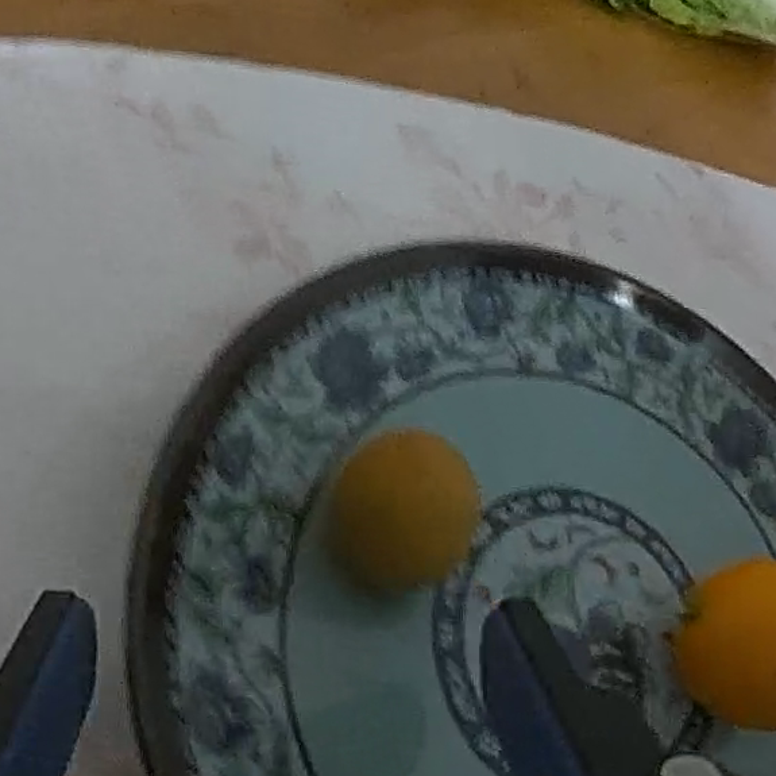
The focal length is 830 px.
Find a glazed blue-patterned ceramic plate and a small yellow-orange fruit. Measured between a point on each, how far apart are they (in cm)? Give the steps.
Glazed blue-patterned ceramic plate: pixel (320, 752), depth ~ 12.0 cm
Small yellow-orange fruit: pixel (402, 497), depth ~ 12.9 cm
Gap in the image plane ~ 4.1 cm
Depth gap = 12.9 - 12.0 = 0.9 cm
Straight-line distance = sqrt(gap in the image plane**2 + depth gap**2) = sqrt(4.1**2 + 0.9**2) = 4.2 cm
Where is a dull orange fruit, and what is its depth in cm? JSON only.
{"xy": [756, 643], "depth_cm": 12.7}
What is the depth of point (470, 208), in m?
0.212
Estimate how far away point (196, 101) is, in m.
0.211
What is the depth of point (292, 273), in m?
0.182
